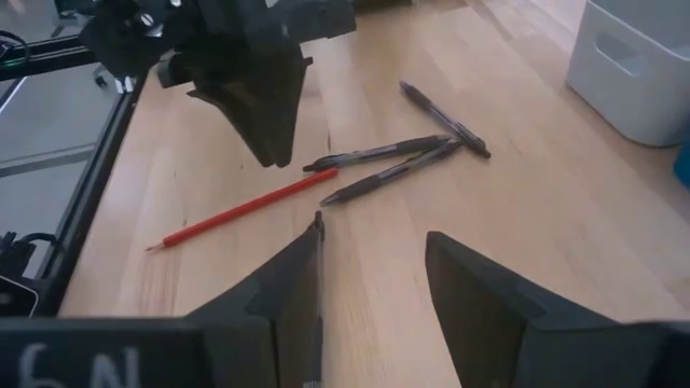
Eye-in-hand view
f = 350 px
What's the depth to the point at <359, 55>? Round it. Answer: about 18 inches
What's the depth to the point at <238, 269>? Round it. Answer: about 11 inches
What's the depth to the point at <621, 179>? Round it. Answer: about 11 inches
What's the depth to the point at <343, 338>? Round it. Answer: about 9 inches
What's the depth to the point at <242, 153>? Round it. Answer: about 14 inches
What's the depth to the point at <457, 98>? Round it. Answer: about 15 inches
